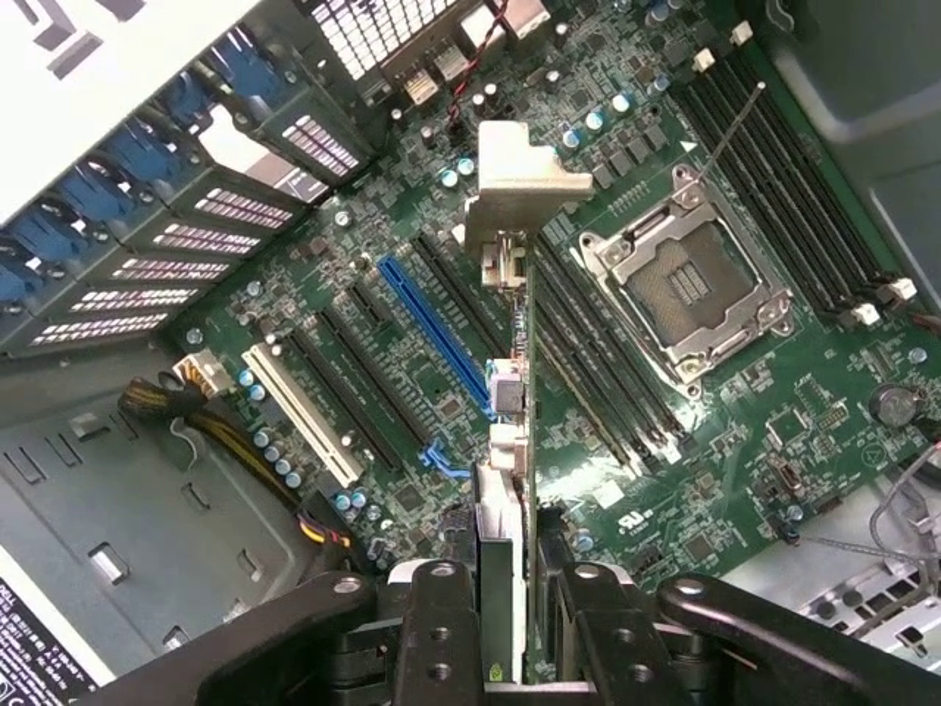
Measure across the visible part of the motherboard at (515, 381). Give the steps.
Real size ≈ 30.7 cm
Edges: (330, 503), (837, 171)
Size in the image = √((837 - 330)² + (503 - 171)²) = 606 px
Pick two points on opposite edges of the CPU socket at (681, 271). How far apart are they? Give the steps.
Real size ≈ 8.3 cm
Edges: (643, 215), (736, 351)
Size in the image = √((736 - 643)² + (351 - 215)²) = 165 px
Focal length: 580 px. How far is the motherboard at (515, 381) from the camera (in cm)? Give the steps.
Depth = focal length · real size / size in the image = 580 · 30.7 / 606 = 29.4 cm
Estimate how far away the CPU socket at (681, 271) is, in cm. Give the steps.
Depth = focal length · real size / size in the image = 580 · 8.3 / 165 = 29.2 cm
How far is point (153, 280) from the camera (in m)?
0.235
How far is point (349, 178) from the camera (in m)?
0.289
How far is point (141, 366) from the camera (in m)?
0.278
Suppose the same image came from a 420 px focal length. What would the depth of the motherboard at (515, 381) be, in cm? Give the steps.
Depth = focal length · real size / size in the image = 420 · 30.7 / 606 = 21.3 cm
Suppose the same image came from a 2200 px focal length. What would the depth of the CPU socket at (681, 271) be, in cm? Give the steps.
Depth = focal length · real size / size in the image = 2200 · 8.3 / 165 = 110.7 cm
